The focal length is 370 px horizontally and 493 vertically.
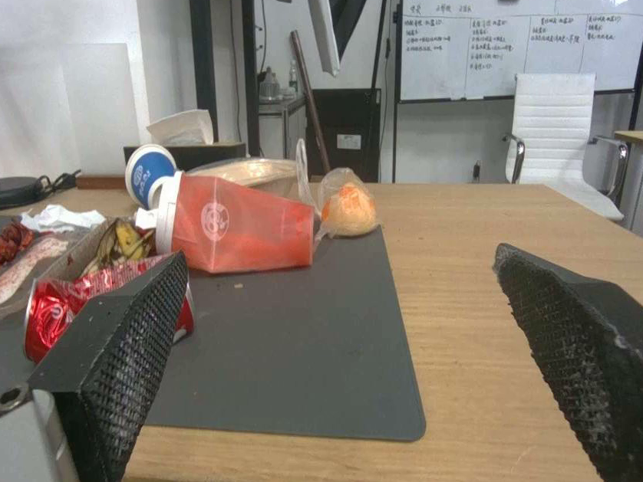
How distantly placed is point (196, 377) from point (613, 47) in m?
2.917

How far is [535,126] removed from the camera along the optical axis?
7.681 ft

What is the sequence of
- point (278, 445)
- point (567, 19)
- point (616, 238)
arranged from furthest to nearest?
point (567, 19) → point (616, 238) → point (278, 445)

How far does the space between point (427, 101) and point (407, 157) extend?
0.431 meters

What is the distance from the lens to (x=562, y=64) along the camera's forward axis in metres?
2.376

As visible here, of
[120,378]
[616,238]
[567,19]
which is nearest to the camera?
[120,378]

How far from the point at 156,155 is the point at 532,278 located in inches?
24.50

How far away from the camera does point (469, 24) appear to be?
92.34 inches

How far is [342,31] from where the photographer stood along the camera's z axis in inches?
51.84

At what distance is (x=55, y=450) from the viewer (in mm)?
64

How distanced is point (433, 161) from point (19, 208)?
2671mm

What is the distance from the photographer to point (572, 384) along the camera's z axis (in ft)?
0.296

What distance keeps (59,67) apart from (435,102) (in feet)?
7.319

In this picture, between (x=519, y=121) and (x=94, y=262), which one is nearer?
(x=94, y=262)

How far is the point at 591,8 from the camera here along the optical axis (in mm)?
2252

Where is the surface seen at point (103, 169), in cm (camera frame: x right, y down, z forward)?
(-49.8, -12.2, 83.3)

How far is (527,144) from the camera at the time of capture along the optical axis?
2376mm

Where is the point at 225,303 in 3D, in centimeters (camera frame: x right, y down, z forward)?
(-9.8, 4.8, 37.5)

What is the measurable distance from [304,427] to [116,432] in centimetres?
18.0

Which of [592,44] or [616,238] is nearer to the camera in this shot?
[616,238]

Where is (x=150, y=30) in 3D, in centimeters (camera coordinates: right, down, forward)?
(-36.2, -33.3, 77.8)

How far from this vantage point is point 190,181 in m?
0.437

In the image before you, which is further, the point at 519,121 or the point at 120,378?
the point at 519,121
